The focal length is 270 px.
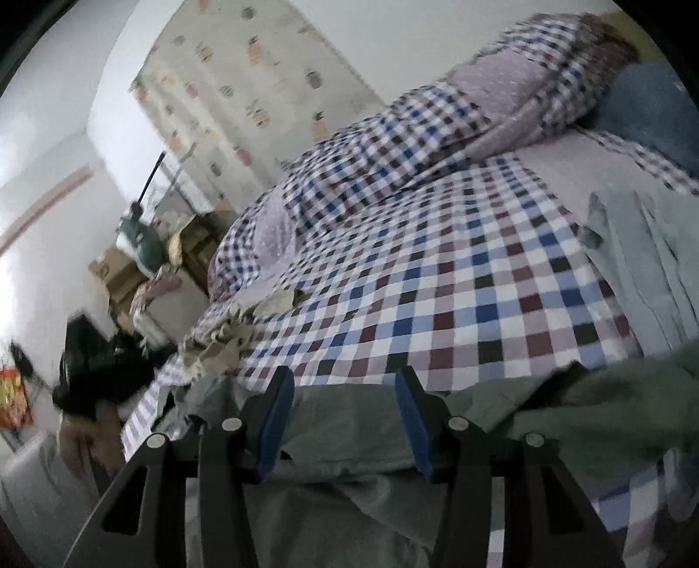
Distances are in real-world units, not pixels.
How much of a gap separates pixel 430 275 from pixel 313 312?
223 mm

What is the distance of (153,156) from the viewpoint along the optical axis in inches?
52.72

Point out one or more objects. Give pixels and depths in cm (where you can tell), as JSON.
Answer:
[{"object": "beige garment", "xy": [227, 341], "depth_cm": 53.1}, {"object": "grey-green garment", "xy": [349, 432]}, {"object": "pale blue garment", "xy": [646, 261]}]

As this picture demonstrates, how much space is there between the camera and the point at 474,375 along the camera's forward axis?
0.217m

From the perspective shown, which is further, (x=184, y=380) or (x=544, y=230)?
(x=184, y=380)

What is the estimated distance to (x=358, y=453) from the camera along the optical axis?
163 millimetres

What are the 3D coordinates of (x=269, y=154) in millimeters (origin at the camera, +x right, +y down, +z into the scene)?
(-399, -784, 1226)

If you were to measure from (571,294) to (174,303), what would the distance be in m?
1.615

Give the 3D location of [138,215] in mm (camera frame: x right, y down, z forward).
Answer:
(-1437, -608, 1380)

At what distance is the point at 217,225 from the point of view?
1.576 metres

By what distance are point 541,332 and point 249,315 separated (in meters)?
0.614

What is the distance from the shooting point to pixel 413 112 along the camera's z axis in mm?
560

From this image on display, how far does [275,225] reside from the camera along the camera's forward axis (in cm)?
85.4

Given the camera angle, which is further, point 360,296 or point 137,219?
point 137,219

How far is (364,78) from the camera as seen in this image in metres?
0.847

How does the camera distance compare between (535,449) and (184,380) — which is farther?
(184,380)

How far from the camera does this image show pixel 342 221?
2.534ft

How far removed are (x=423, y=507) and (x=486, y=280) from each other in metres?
0.252
